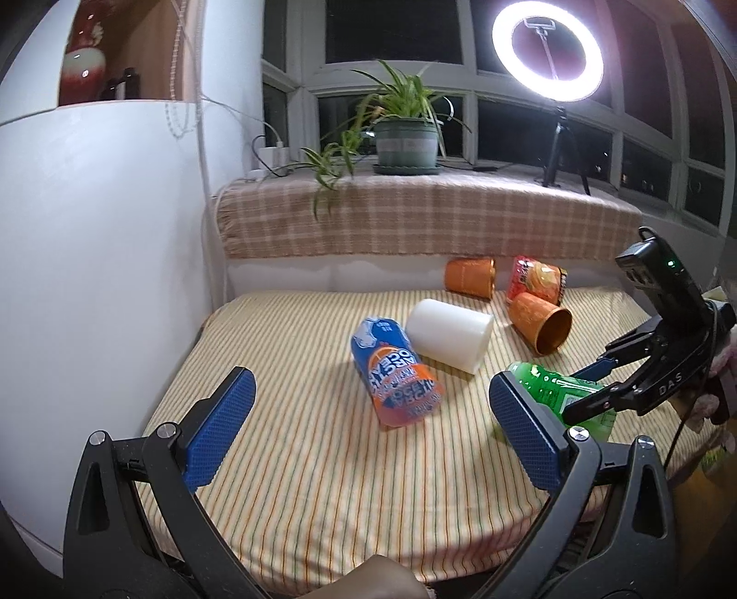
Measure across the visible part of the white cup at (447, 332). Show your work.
Actual size ≈ 6.9 cm
Edges: (439, 362), (455, 305)
Size in pixels = √((455 − 439)² + (362 − 305)²) = 59 px
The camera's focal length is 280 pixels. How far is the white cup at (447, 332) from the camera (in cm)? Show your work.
Distance from the camera = focal length × actual size / size in pixels = 280 × 6.9 / 59 = 32.7 cm
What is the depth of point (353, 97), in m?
0.993
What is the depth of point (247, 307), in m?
0.482
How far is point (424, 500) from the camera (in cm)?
18.9
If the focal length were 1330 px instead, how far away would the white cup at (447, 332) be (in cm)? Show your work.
Distance from the camera = focal length × actual size / size in pixels = 1330 × 6.9 / 59 = 155.5 cm
